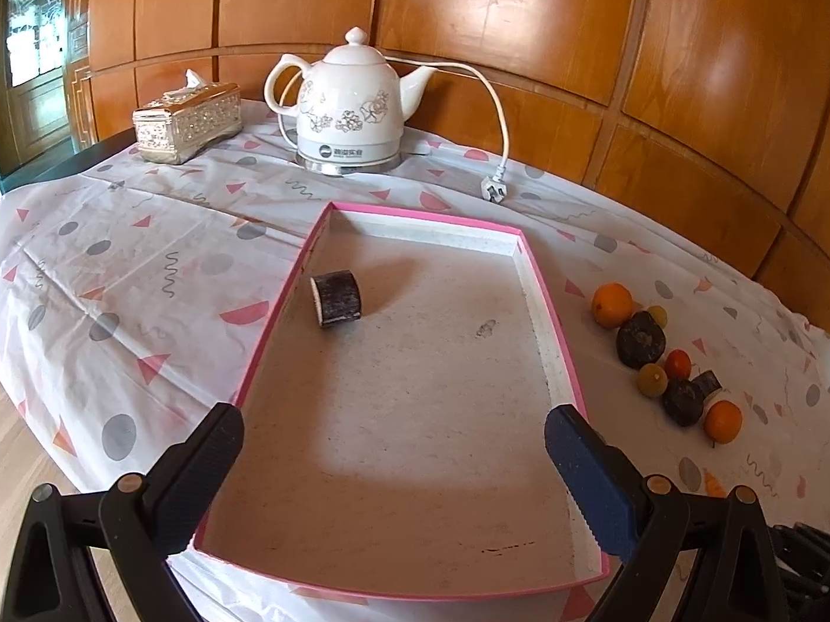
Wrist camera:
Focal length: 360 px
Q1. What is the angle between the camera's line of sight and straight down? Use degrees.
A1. 47°

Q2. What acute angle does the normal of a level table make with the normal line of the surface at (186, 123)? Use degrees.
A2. 89°

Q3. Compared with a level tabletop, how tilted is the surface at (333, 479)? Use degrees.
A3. 1°

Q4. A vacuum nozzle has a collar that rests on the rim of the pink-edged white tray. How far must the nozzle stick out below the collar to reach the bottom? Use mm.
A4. 22 mm

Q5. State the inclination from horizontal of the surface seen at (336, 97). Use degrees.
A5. 70°

